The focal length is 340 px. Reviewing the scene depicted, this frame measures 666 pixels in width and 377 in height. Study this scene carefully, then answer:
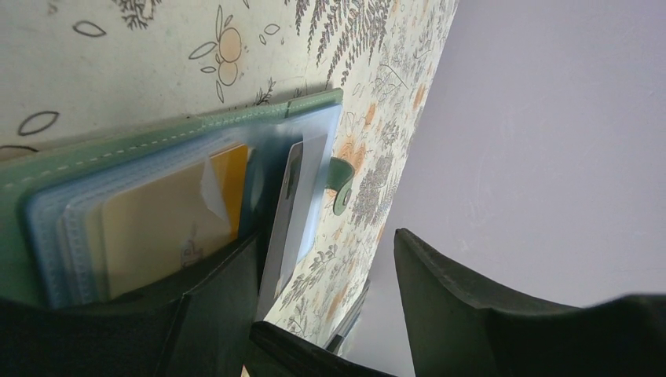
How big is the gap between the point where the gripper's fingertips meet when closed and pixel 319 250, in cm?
11.7

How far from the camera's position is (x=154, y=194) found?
79 millimetres

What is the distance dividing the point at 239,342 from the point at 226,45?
0.09 m

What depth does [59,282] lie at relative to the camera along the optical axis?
64 mm

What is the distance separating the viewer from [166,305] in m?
0.07

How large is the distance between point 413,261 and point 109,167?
92mm

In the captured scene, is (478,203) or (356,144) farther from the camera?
(478,203)

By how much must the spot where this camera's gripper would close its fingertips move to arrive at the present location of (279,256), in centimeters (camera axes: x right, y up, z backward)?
(-2.3, -1.1, -0.7)

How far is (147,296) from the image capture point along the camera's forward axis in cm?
7.5

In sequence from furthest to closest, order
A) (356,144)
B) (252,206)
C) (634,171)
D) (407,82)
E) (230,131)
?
(634,171)
(407,82)
(356,144)
(252,206)
(230,131)

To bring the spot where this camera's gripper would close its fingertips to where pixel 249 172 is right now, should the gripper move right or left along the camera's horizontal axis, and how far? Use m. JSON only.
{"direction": "left", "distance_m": 0.027}

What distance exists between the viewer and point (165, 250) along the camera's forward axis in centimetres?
8.8

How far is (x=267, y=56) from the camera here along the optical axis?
4.57 inches

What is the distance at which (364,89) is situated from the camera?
0.765ft

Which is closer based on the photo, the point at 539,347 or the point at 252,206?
the point at 539,347

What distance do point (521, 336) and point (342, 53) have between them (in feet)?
0.52

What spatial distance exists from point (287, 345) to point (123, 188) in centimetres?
8.7

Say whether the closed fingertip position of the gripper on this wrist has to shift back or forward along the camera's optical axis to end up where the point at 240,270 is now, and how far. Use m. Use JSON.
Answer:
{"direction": "back", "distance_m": 0.035}

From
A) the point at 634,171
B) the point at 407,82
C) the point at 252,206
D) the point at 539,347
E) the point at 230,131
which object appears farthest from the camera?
the point at 634,171

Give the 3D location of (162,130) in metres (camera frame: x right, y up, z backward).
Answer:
(-0.043, 0.015, -0.084)

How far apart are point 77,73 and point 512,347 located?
0.299 feet

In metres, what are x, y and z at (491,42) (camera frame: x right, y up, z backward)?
(0.274, 0.262, -0.587)

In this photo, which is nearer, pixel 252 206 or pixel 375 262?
pixel 252 206

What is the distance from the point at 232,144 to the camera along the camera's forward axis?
104 millimetres

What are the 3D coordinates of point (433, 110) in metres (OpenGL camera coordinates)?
(0.182, 0.150, -0.620)

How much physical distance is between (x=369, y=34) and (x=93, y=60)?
17.1 centimetres

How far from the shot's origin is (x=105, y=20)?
64 millimetres
